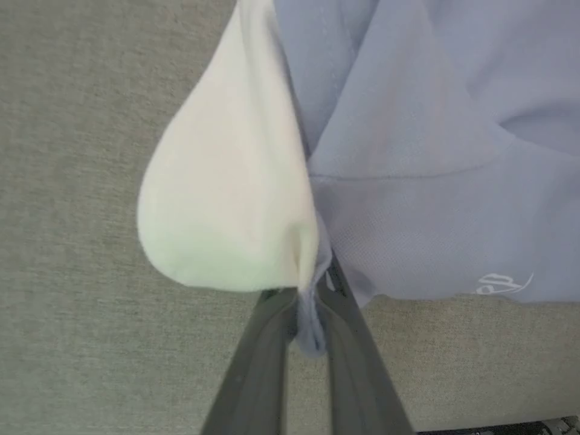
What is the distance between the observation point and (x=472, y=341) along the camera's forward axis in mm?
161

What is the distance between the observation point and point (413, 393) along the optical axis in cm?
15.7

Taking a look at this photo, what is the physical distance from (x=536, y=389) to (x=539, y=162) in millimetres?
142

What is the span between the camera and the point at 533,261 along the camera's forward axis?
0.150 m

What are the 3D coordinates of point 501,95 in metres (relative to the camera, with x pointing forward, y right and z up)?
(0.144, 0.111, 0.064)

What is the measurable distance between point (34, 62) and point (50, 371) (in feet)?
0.390

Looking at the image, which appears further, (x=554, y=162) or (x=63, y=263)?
(x=554, y=162)

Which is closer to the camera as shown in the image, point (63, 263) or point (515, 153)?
point (63, 263)

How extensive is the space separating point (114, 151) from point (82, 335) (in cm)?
7.1

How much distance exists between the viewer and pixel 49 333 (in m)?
0.118

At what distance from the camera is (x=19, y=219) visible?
113 millimetres

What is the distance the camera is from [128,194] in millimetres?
119

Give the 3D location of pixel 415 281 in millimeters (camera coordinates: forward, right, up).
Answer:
(138, 60, -31)

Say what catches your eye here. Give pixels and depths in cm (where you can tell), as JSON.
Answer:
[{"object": "white band", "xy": [222, 200]}, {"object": "small white logo", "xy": [500, 283], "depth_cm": 14.9}]

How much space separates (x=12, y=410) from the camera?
0.393 feet

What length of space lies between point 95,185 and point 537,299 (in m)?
0.225

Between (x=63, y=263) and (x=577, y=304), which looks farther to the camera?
(x=577, y=304)

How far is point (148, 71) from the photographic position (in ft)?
0.402
